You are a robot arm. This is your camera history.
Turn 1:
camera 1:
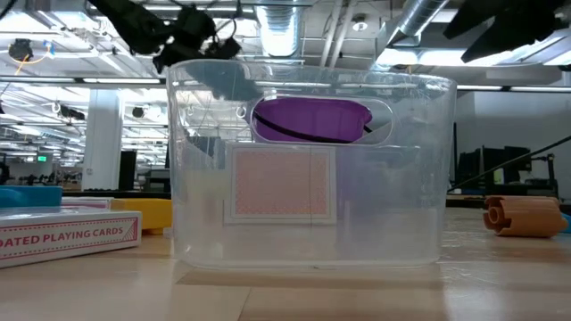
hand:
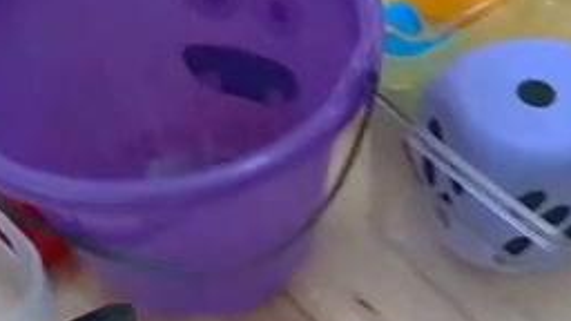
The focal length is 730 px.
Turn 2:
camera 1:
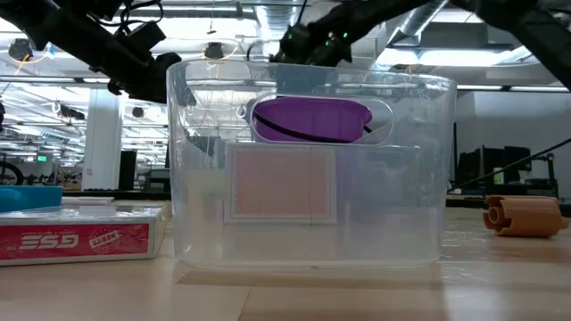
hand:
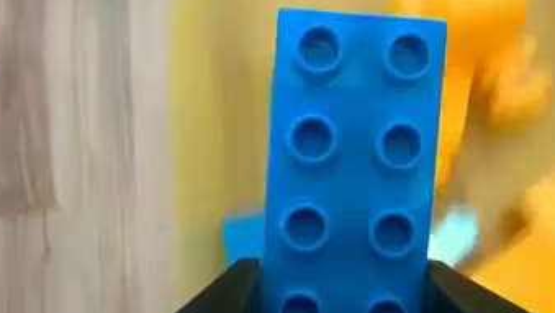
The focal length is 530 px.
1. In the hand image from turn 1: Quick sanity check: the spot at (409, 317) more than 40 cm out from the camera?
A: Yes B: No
B
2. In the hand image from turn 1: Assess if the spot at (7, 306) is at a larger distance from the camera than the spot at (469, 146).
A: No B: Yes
B
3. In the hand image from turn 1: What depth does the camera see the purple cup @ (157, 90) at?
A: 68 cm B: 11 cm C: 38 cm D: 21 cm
C
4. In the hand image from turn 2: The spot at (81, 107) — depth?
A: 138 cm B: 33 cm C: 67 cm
B
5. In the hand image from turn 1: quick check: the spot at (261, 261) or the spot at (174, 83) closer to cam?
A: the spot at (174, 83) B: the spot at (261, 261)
B
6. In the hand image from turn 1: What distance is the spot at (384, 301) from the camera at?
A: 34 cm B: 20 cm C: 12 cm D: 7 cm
A
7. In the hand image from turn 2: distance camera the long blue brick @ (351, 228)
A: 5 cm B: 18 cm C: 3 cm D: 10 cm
D
